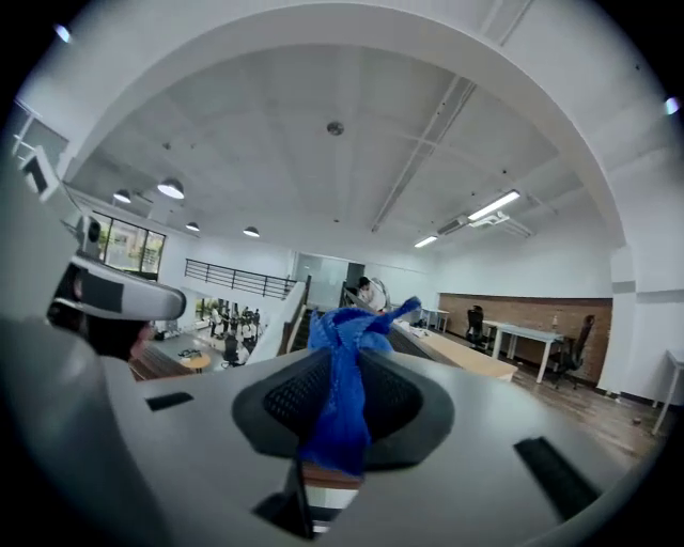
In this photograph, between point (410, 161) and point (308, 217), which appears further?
point (308, 217)

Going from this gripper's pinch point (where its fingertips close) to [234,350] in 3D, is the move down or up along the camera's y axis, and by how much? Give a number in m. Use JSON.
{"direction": "down", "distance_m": 3.169}

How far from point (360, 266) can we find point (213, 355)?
7.905 m

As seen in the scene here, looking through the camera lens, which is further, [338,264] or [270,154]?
[338,264]

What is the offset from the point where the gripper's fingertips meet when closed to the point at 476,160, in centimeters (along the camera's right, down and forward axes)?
(220.3, -184.0, 180.7)

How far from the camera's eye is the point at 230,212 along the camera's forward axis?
5.891 metres

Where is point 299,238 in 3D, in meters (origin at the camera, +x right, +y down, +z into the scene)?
(-1.781, -1.197, 6.322)

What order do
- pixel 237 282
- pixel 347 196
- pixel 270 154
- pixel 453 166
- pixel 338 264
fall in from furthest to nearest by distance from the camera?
pixel 338 264, pixel 237 282, pixel 347 196, pixel 270 154, pixel 453 166

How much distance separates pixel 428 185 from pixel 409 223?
6.642ft

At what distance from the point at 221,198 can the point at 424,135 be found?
6.629 metres

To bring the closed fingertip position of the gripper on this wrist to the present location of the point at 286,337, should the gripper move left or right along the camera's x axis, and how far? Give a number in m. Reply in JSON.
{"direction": "left", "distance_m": 1.569}

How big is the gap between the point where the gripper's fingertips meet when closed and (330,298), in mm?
7796

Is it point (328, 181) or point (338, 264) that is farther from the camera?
point (338, 264)

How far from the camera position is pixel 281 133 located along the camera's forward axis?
2.372 meters

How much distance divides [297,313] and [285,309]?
3.729ft

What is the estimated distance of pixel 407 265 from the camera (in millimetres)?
6253

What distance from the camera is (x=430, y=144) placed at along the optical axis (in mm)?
1952

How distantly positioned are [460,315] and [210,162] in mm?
8583

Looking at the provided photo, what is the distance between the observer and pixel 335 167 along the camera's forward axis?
3243mm

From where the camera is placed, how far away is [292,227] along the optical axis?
6.254 meters

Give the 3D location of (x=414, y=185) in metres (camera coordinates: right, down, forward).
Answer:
(1.540, -1.819, 3.133)

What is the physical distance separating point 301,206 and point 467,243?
5779mm

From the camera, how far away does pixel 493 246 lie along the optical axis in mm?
3437

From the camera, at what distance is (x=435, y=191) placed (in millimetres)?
3093

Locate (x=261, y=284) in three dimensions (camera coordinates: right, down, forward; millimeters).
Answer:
(-3417, 682, 6219)

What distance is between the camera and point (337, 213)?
5.578m

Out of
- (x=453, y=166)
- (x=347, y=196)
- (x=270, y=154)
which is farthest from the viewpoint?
(x=347, y=196)
